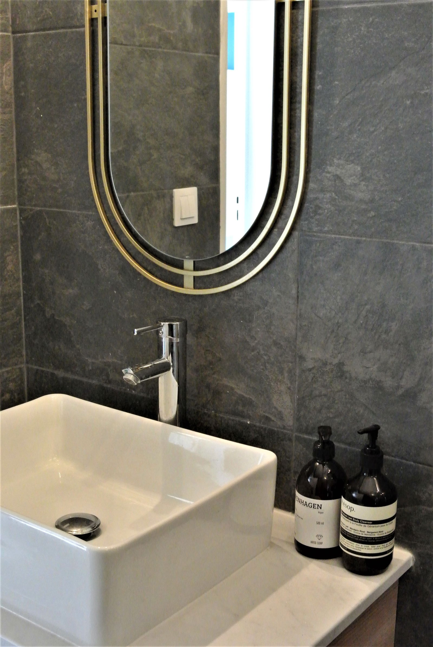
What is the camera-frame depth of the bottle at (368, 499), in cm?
115.0
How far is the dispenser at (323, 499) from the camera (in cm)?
119.6
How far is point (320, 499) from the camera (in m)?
1.159
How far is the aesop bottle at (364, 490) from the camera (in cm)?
115.0
